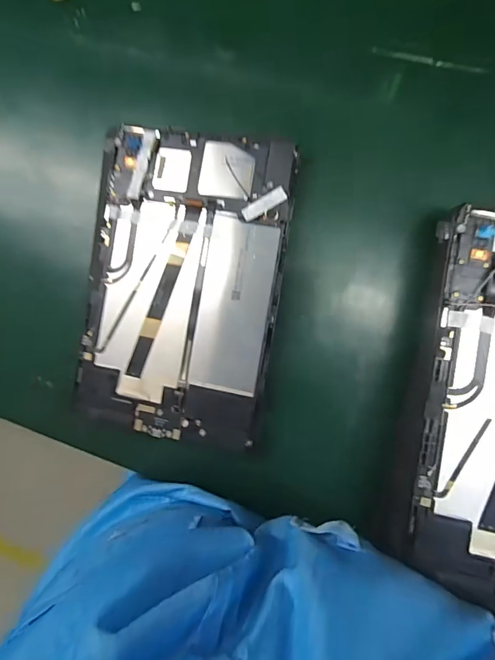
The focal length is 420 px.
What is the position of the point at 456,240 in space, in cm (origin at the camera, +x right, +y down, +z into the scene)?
(13.2, -5.9, 27.2)

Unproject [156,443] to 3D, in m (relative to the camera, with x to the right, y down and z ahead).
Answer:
(-0.071, 0.085, 0.327)

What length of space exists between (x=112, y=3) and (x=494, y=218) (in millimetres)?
355

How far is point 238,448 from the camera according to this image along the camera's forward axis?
1.056 ft

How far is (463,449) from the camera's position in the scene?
282 millimetres

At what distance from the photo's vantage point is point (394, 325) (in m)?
0.323

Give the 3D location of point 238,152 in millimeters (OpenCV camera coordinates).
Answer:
(-8, -138, 307)

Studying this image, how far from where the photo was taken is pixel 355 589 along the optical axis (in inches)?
8.85

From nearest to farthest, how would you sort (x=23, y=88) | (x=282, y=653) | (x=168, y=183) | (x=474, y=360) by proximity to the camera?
(x=282, y=653) → (x=474, y=360) → (x=168, y=183) → (x=23, y=88)

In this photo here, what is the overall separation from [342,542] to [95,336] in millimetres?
219

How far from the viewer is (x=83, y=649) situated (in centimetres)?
16.0

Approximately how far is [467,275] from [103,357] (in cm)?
26.6

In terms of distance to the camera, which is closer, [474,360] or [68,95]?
[474,360]

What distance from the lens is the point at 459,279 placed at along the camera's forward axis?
274 millimetres

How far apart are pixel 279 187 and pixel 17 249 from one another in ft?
2.450

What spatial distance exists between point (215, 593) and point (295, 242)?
220mm

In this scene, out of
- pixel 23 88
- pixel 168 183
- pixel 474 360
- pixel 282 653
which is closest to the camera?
pixel 282 653

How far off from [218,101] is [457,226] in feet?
0.678

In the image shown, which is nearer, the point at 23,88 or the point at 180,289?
the point at 180,289

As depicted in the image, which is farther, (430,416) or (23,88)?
(23,88)

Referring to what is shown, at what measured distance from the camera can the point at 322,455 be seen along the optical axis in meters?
0.324

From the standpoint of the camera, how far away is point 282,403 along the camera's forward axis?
321 millimetres

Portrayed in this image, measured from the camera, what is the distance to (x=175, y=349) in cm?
32.1
